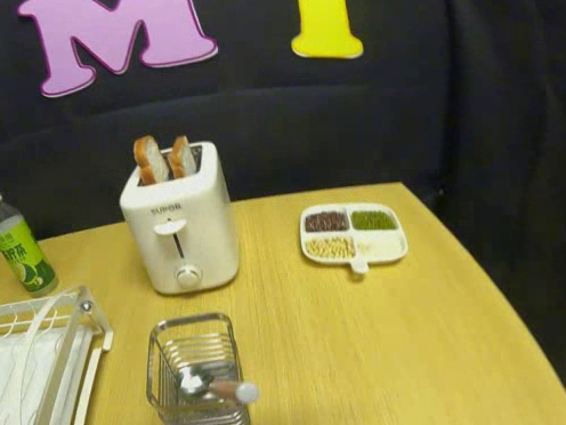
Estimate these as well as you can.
* **the upright green bottle seen at <19, 242> or the spot at pixel <166, 352> farther away:** the upright green bottle seen at <19, 242>
* **farther object (the wooden table seen at <423, 379> | the spot at pixel <431, 61>):** the spot at pixel <431, 61>
* **less depth (the spot at pixel <48, 408> vs the spot at pixel <233, 135>):** the spot at pixel <48, 408>
* **the spot at pixel <6, 143> camera distance:** 60.7 cm
* **the wooden table seen at <423, 379> to the upright green bottle seen at <19, 242> dist:** 55.5 cm
* **the spot at pixel <226, 56> depth estimate:** 66.0 cm
* **the spot at pixel <453, 381> distance from viewpoint:** 29.9 cm
